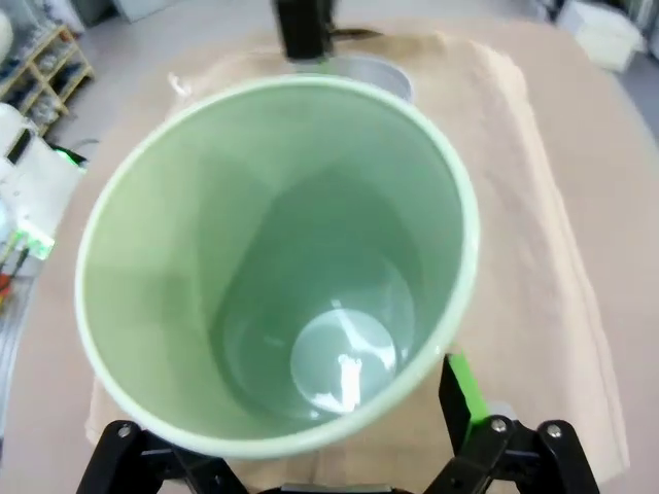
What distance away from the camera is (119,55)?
2489 millimetres

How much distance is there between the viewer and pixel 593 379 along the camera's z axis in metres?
0.176

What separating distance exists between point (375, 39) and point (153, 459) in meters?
0.383

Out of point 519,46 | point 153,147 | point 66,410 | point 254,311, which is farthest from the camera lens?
point 519,46

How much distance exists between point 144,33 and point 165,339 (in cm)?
361.3

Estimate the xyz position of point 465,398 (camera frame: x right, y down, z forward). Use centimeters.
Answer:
(3.9, 4.3, 10.1)

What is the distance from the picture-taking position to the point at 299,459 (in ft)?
0.609

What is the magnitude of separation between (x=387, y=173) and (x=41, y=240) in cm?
58.3

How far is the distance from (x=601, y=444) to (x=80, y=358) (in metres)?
0.373

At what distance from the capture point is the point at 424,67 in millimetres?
329

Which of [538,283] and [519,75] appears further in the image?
[519,75]

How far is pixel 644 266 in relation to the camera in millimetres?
204

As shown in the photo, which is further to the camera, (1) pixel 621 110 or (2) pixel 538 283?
(1) pixel 621 110

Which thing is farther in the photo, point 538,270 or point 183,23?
point 183,23

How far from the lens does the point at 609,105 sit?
0.283m

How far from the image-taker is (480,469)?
7.4 cm

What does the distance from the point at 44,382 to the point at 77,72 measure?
123.31 inches

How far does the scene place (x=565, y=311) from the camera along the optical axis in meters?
0.192

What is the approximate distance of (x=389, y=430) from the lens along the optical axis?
18.4 cm

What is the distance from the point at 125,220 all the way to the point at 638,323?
0.285m

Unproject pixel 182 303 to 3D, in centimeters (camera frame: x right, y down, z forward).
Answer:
(-4.9, 1.5, 11.4)

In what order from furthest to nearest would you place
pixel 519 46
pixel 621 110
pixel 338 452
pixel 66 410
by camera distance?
pixel 519 46 > pixel 621 110 > pixel 66 410 > pixel 338 452

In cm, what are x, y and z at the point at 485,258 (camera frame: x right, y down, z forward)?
(9.5, 0.2, 22.1)
